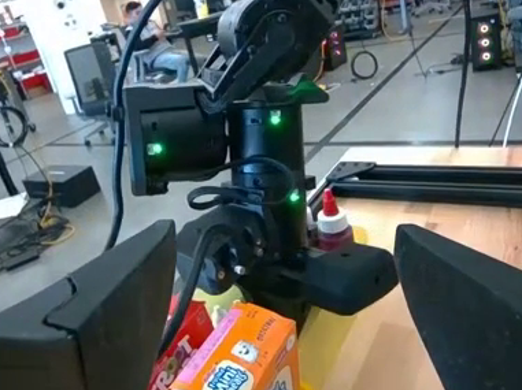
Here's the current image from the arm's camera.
Question: Where does the orange box located at [240, 371] sit, left or right, with respect to the gripper?
Answer: left

Question: How far in front of the tool tip does the orange box located at [240, 371] sit along the gripper's axis, ignoring sideways offset? Answer in centimeters. Just the number.
Answer: 8.0

